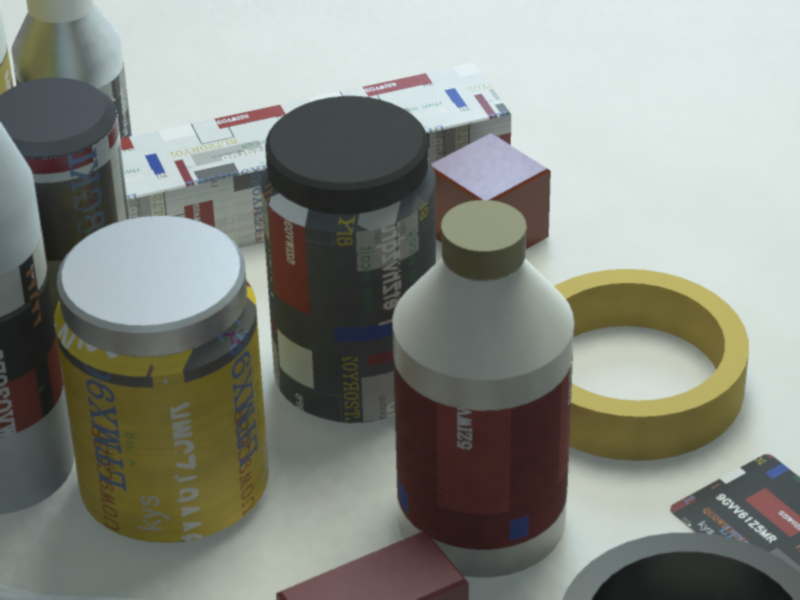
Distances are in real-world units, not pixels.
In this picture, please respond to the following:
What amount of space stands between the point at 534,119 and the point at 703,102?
85 millimetres

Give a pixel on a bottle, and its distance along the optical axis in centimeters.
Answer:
(483, 398), 79.1 centimeters

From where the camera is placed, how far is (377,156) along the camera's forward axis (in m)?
0.853

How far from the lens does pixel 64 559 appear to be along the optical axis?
2.821 ft

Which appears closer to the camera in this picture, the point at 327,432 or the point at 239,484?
the point at 239,484

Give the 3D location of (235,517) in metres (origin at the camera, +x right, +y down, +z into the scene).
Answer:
(-0.064, 0.085, 0.864)

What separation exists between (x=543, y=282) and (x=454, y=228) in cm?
4.3

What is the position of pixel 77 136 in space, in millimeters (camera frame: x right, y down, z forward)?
(-123, -63, 849)

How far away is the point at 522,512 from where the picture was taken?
0.831 m

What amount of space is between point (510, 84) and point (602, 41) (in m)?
0.062

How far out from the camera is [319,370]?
89.6 cm

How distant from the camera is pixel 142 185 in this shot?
98.1 cm

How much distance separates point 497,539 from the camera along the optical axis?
836 millimetres

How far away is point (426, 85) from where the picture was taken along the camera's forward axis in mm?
1040

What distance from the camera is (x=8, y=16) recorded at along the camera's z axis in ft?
3.852

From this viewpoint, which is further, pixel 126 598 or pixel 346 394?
pixel 346 394

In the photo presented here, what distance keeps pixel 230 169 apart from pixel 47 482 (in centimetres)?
18.1

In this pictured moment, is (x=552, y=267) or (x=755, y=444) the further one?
(x=552, y=267)
